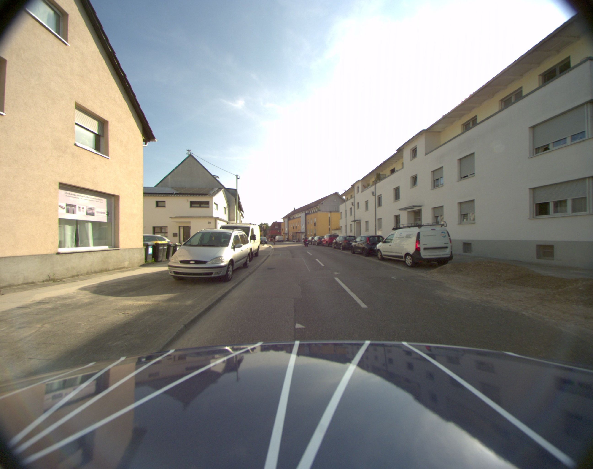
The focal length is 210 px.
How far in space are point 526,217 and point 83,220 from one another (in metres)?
17.9

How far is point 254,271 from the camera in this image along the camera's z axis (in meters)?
9.46

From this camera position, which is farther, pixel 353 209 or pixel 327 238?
pixel 353 209

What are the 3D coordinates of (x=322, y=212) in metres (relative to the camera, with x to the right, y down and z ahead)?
(6.19, -6.22, 52.74)

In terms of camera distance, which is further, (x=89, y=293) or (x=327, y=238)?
(x=327, y=238)

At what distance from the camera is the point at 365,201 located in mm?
28653

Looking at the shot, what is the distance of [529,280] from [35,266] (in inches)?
533

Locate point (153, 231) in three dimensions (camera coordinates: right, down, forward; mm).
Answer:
(-14401, -486, 20861)

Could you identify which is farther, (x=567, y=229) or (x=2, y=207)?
(x=567, y=229)

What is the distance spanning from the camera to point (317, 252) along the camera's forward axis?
60.7 ft

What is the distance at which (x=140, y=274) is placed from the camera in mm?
8280

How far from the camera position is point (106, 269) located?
772 cm

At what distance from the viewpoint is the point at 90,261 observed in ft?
23.3

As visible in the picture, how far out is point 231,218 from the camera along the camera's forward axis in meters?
30.0

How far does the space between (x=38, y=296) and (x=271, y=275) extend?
6.45 m

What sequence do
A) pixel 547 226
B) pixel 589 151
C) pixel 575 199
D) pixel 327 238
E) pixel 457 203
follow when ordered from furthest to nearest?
pixel 327 238 → pixel 457 203 → pixel 547 226 → pixel 575 199 → pixel 589 151

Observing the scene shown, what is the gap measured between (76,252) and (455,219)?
61.5ft

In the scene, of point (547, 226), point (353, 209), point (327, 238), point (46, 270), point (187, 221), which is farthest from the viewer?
point (353, 209)

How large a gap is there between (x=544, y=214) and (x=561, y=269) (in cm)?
249

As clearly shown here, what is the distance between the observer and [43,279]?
5.81m

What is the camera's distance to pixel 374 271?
357 inches

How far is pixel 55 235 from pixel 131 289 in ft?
9.08

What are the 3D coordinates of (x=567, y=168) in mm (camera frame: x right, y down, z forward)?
(10440, -2619, 8049)
